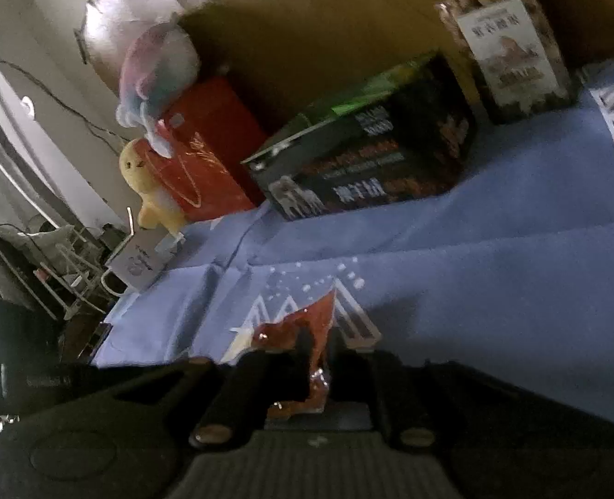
Input: What depth does the camera see the plush toys @ x=154, y=142 at?
Output: 436 mm
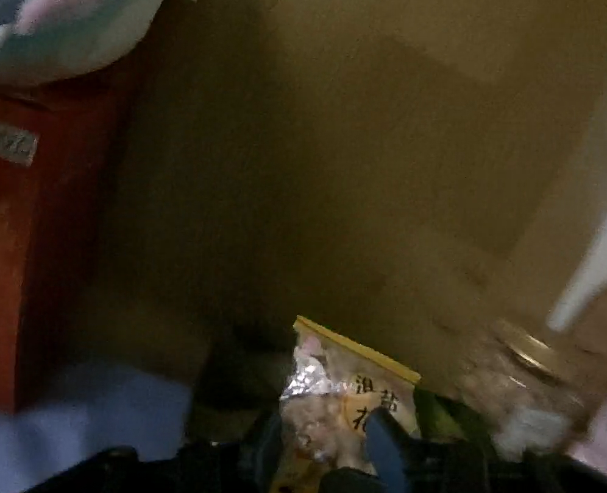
Input: What depth does the camera see the point at x=85, y=92 at?
Output: 246 mm
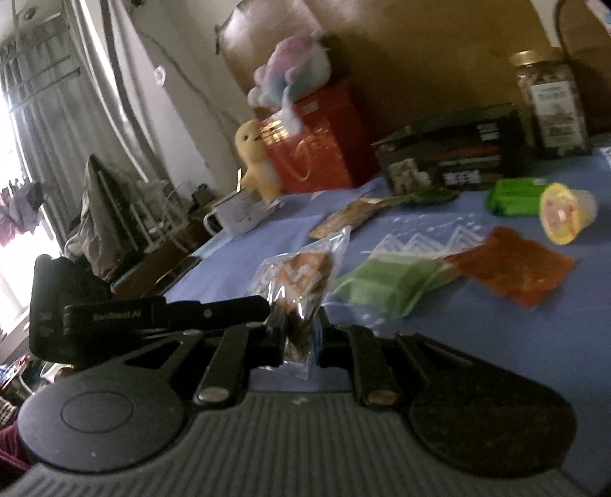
Input: What depth does the camera see the green packet @ x=385, y=286 at?
Output: 195 mm
